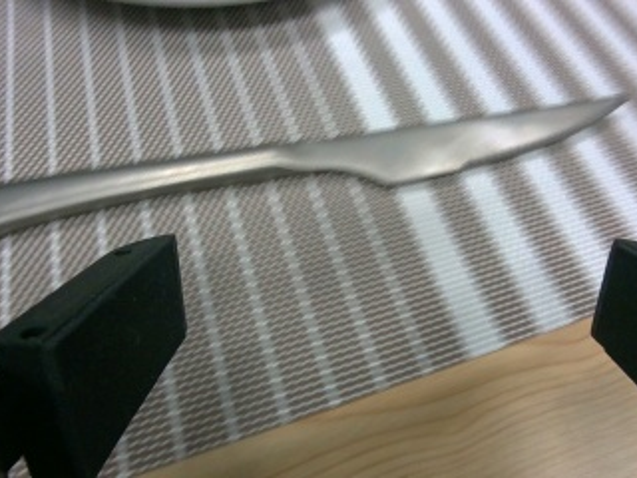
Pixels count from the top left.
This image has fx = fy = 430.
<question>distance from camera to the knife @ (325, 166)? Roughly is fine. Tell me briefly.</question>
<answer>Around 0.14 m.</answer>
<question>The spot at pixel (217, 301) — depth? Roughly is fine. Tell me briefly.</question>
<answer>It's about 0.12 m away.</answer>
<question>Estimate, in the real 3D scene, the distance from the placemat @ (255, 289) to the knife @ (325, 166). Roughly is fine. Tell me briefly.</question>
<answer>0.04 m</answer>
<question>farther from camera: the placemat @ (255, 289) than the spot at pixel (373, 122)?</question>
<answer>no</answer>
